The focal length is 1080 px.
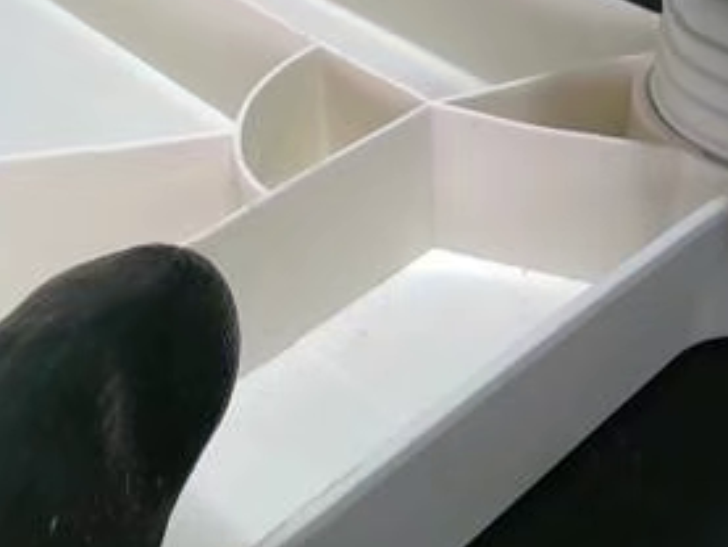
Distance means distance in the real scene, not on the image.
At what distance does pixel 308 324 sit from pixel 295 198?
0.02 m

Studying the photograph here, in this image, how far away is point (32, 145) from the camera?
20.5 centimetres

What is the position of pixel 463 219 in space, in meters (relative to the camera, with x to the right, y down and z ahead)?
(0.016, -0.008, 0.167)

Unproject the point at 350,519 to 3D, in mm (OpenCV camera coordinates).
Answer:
(-1, 25, 110)

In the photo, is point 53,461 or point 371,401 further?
point 371,401

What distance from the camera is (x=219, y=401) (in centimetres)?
10.0

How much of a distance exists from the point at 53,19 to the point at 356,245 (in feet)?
0.38

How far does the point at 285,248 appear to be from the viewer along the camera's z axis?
15.0 centimetres

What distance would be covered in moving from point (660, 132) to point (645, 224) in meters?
0.01

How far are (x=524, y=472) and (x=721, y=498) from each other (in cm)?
3.2

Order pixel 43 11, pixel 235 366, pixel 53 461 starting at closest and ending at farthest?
pixel 53 461
pixel 235 366
pixel 43 11

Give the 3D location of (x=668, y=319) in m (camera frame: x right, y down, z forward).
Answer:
(0.043, 0.006, 0.147)

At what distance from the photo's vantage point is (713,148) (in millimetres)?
143

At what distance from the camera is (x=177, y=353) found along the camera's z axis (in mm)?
88

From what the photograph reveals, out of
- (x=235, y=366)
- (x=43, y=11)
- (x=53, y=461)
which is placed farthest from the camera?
(x=43, y=11)

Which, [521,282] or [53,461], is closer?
[53,461]

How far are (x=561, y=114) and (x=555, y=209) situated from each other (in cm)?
1.6

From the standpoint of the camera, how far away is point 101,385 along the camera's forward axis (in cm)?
7.5

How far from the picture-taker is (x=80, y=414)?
0.237 feet

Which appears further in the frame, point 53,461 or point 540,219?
point 540,219

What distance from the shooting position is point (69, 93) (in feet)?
0.71

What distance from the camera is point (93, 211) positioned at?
160mm

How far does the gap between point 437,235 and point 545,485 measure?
1.73 inches
